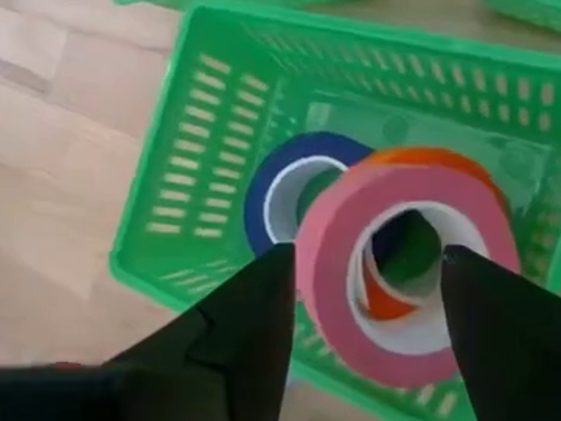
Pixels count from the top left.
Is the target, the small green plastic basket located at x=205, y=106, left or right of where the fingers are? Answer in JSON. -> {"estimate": "left"}
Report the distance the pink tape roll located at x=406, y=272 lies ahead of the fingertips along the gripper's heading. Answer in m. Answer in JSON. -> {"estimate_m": 0.078}
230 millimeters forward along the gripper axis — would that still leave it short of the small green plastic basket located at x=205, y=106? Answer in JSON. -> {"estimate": false}
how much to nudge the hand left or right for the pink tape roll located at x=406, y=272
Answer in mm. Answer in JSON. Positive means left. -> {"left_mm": -20}
